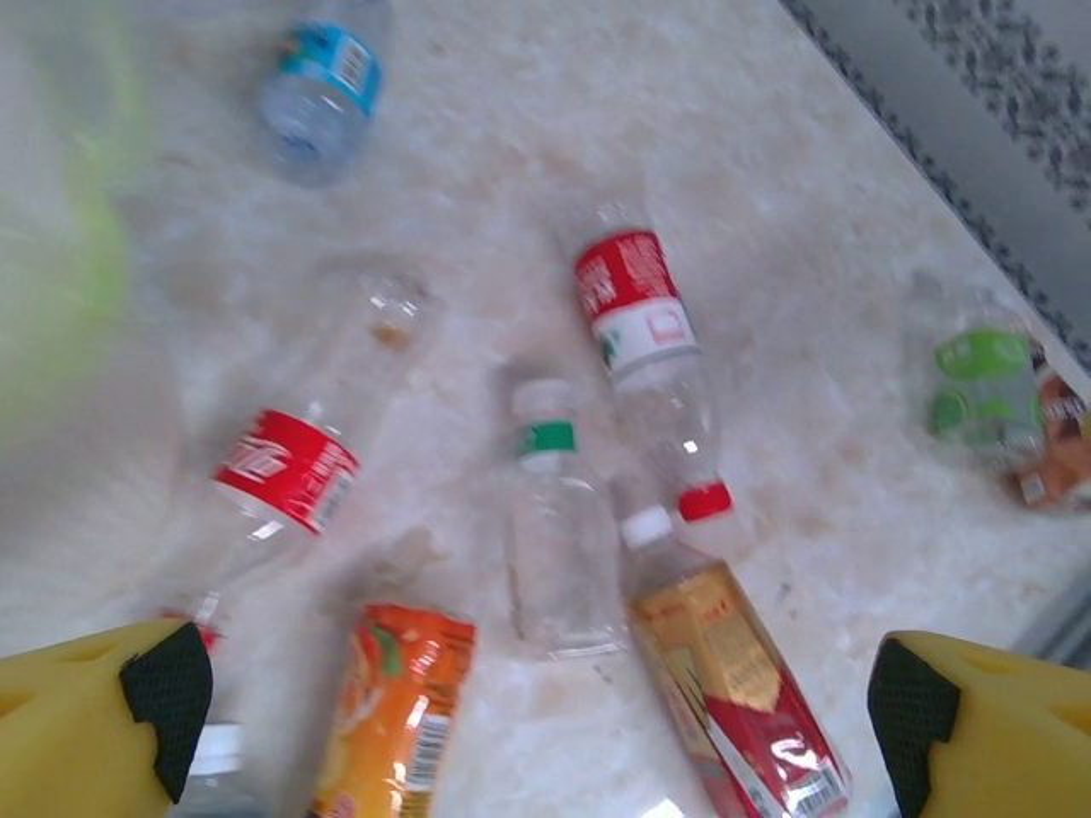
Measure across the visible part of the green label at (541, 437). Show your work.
Physical size ≈ 2.9 cm
Edge pixels: (524, 439), (574, 435)
Apparent size = √((574 − 524)² + (439 − 435)²) = 50 px
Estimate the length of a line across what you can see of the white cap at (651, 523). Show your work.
Physical size ≈ 3.0 cm
Edge pixels: (622, 536), (669, 516)
Apparent size = √((669 − 622)² + (536 − 516)²) = 51 px
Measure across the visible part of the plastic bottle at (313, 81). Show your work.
Physical size ≈ 6.2 cm
Edge pixels: (278, 69), (375, 104)
Apparent size = √((375 − 278)² + (104 − 69)²) = 103 px
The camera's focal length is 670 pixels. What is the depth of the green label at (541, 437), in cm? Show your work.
Depth = focal length × physical size / apparent size = 670 × 2.9 / 50 = 38.9 cm
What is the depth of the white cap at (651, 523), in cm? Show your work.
Depth = focal length × physical size / apparent size = 670 × 3.0 / 51 = 39.4 cm
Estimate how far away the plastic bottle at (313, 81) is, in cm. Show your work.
Depth = focal length × physical size / apparent size = 670 × 6.2 / 103 = 40.3 cm
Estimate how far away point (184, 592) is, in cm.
33.5
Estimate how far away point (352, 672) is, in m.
0.326
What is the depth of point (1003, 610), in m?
0.484
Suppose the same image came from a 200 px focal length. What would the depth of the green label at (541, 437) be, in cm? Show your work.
Depth = focal length × physical size / apparent size = 200 × 2.9 / 50 = 11.6 cm
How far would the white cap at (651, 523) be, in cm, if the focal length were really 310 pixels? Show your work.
Depth = focal length × physical size / apparent size = 310 × 3.0 / 51 = 18.2 cm
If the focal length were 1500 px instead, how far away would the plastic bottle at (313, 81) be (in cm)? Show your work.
Depth = focal length × physical size / apparent size = 1500 × 6.2 / 103 = 90.3 cm
